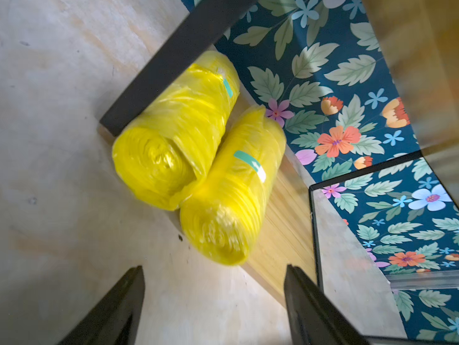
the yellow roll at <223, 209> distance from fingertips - 3.3 cm
